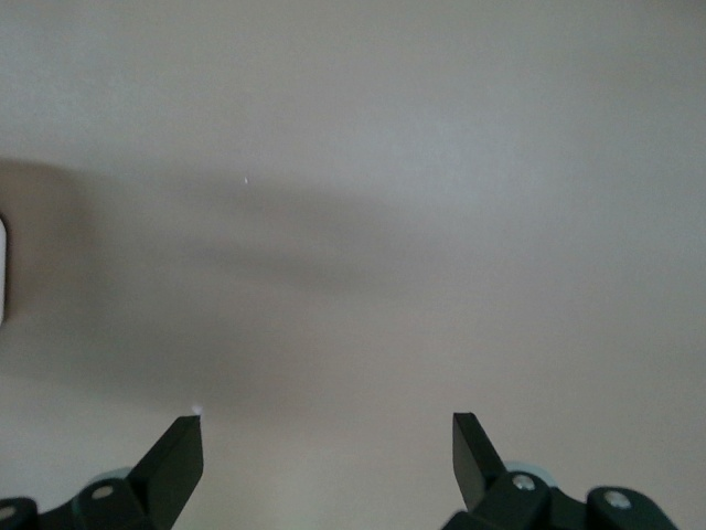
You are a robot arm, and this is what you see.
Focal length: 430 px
Would pixel (169, 103) be farther from the viewpoint than pixel (472, 493)? Format: JSON -> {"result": true}
What's farther from the viewpoint: pixel (516, 353) or pixel (524, 22)? Format: JSON -> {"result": "pixel (516, 353)"}
Straight-line distance, pixel (516, 353) to pixel (474, 403) in centimetres? Format: JSON -> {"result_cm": 9.1}
What depth would a depth sensor at the camera report for pixel (581, 168) in centimetres? Format: JSON -> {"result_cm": 52.4}
Can you tell how far pixel (474, 403) is from the camera in centimetres? Format: JSON -> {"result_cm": 59.1}
What's the distance between pixel (169, 103) and pixel (32, 366) in centimetres? Format: JSON -> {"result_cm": 41.9}
how far away is pixel (32, 366) from the camera in this shot
Measure in centimetres. Format: JSON -> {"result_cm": 60.0}
